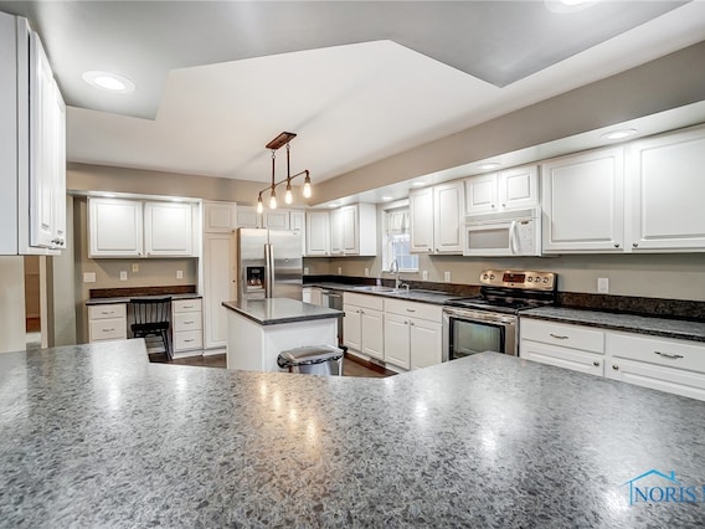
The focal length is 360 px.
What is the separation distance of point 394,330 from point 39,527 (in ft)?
11.9

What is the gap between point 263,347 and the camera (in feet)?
8.67

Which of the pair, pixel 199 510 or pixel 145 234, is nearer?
pixel 199 510

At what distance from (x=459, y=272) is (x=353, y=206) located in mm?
2029

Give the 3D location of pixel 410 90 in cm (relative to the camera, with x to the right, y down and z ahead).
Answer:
(40, -121, 247)

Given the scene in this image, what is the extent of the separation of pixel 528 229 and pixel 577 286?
0.62 metres

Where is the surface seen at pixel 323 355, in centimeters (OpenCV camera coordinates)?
(-20, 64, 252)

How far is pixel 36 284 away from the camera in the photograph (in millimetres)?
7100

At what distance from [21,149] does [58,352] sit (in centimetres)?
94

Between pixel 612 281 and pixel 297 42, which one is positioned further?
pixel 612 281

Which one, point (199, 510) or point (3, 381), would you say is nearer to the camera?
point (199, 510)

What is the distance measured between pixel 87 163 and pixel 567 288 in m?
5.32

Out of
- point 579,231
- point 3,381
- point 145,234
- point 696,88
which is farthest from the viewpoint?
point 145,234

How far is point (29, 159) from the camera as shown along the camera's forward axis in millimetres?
1277

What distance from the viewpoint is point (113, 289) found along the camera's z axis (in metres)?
4.95

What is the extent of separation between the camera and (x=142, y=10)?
1.19m

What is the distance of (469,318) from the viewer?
3.12 metres

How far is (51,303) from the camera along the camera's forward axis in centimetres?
440

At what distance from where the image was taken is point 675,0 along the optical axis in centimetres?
102

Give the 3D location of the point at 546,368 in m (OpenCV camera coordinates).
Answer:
(0.72, 0.38, 1.31)

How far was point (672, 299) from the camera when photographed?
2.39 meters

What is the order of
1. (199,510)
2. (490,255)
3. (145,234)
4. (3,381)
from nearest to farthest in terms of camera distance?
1. (199,510)
2. (3,381)
3. (490,255)
4. (145,234)

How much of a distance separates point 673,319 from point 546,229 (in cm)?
102
